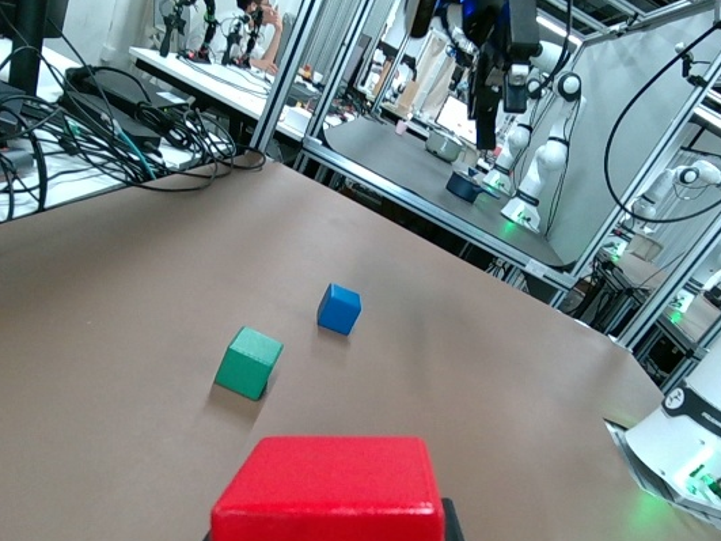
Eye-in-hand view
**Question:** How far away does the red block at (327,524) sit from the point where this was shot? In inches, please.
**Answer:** Approximately 4.5 in.

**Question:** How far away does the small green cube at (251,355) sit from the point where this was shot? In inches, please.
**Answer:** Approximately 21.9 in.

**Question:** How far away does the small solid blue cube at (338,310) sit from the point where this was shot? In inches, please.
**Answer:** Approximately 30.5 in.

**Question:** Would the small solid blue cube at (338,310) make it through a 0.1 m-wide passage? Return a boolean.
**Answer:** True

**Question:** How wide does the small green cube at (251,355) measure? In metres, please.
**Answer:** Approximately 0.052 m.

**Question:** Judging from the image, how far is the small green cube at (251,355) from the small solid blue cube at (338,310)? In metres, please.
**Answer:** Approximately 0.238 m.

